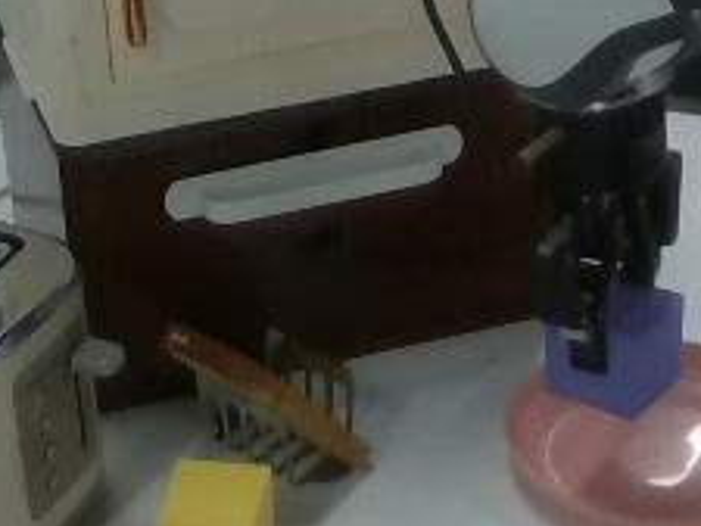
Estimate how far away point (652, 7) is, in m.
0.840
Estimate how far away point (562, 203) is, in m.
1.082
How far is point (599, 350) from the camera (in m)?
1.123
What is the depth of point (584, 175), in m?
1.064
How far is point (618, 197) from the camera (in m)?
1.096
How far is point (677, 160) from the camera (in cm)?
113.6
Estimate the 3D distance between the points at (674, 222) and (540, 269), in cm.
12.5
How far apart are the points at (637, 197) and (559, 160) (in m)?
0.066
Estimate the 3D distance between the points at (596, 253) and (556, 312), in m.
0.041
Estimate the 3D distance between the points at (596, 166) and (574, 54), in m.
0.187
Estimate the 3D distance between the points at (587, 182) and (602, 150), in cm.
2.2
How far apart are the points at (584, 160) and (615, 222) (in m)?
0.051
